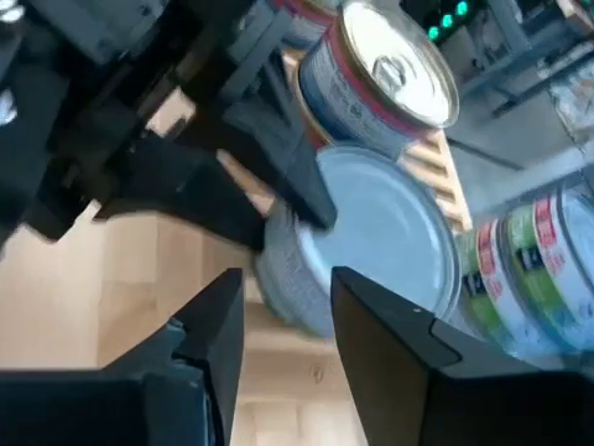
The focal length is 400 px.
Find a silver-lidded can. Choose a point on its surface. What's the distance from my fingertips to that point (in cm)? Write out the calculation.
Where the fingertips would meet: at (280, 291), depth ≈ 10.9 cm
Silver-lidded can: at (378, 87), depth ≈ 19.6 cm
Ahead = object depth - fingertip depth = 19.6 - 10.9 = 8.7 cm
Right of the fingertips ≈ 5.6 cm
Down from the fingertips ≈ -8.5 cm
Total distance = sqrt(ahead^2 + right^2 + down^2) = sqrt(8.7^2 + 5.6^2 + (-8.5)^2) = 13.4 cm
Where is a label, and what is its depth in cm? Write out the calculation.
Position in the image: (564, 302)
Edge pixels: (521, 209), (593, 348)
Size in pixels = sqrt((593 - 521)^2 + (348 - 209)^2) = 157 px
Actual size ≈ 8.0 cm
Distance from the camera = focal length * actual size / size in pixels = 400 * 8.0 / 157 = 20.4 cm
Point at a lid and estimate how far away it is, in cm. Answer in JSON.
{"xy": [389, 239], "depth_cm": 17.9}
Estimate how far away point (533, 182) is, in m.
3.01
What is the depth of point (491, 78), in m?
2.85
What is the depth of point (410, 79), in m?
0.21
